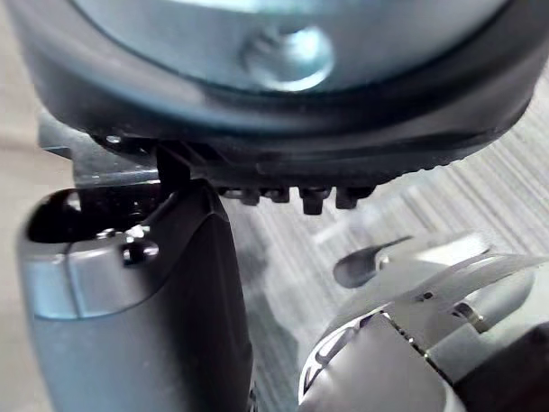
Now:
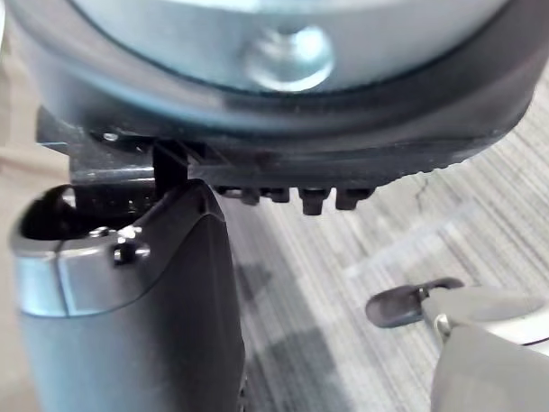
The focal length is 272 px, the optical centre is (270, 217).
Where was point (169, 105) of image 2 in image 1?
moved
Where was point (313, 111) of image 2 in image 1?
moved
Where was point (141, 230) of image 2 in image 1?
moved
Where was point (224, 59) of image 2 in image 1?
moved
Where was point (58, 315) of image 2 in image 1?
moved
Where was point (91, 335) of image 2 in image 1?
moved
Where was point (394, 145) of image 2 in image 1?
on the gripper
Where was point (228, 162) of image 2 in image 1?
on the gripper
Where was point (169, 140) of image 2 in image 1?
on the gripper
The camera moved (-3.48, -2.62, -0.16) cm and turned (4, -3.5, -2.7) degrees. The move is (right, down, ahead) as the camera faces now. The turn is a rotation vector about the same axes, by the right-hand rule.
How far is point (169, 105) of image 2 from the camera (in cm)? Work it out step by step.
Same point in image 1: it moved, so can't triangulate
Depth by eye ≈ 4.8 cm
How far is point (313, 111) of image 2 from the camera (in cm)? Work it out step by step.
Same point in image 1: it moved, so can't triangulate
Depth by eye ≈ 5.0 cm
